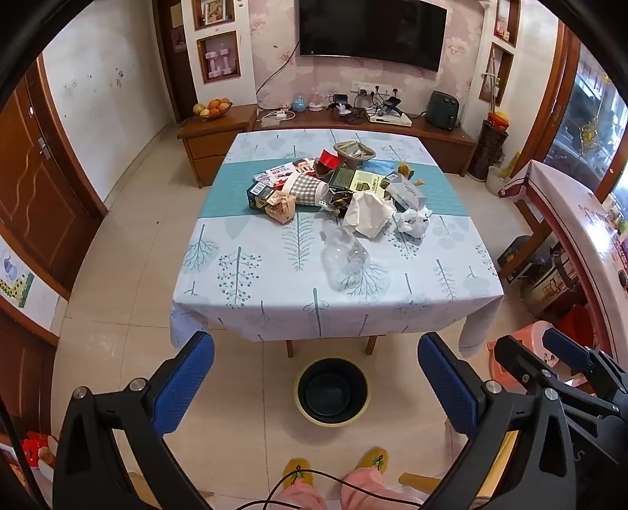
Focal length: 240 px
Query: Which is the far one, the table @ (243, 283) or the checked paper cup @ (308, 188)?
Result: The checked paper cup
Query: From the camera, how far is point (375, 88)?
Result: Approximately 147.3cm
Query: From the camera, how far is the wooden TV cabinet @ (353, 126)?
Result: Approximately 142.0cm
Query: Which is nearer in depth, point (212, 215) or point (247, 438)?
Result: Point (212, 215)
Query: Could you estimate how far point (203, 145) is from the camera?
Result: Approximately 131.6cm
